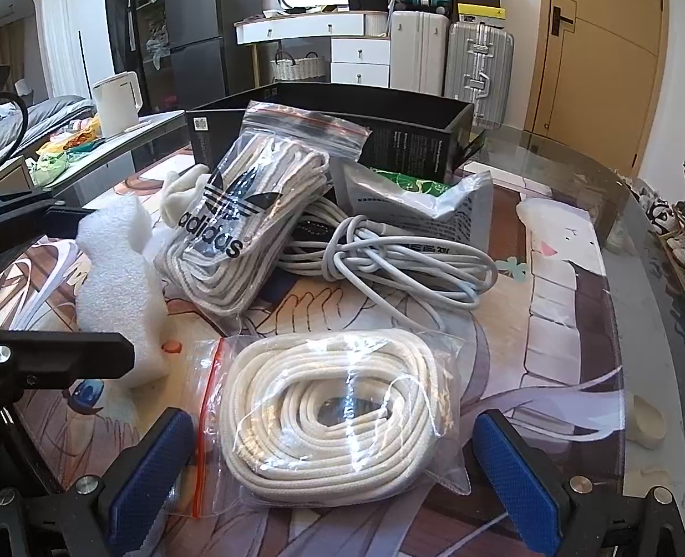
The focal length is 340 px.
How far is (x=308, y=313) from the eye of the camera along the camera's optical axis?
0.516 feet

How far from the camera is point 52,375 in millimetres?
74

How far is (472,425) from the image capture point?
0.114 metres

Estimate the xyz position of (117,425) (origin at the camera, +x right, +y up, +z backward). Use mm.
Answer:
(-92, -57, -107)

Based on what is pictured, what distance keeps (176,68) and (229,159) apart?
2635 millimetres

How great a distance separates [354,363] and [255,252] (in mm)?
72

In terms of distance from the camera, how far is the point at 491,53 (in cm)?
135.1

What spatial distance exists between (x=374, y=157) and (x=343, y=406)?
125 mm

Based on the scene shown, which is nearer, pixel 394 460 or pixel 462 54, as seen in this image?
pixel 394 460

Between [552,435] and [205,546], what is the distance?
0.445ft

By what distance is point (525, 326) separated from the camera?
0.153 metres

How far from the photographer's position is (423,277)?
141 mm

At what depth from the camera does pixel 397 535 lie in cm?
8.4

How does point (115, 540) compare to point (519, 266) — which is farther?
point (519, 266)

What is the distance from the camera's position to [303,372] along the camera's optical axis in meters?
0.108

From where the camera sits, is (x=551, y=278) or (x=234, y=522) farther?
(x=551, y=278)

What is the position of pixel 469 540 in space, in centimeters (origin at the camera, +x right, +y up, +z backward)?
(4.2, -8.3, -8.0)

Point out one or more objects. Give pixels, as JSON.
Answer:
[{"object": "glass table", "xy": [661, 334]}]
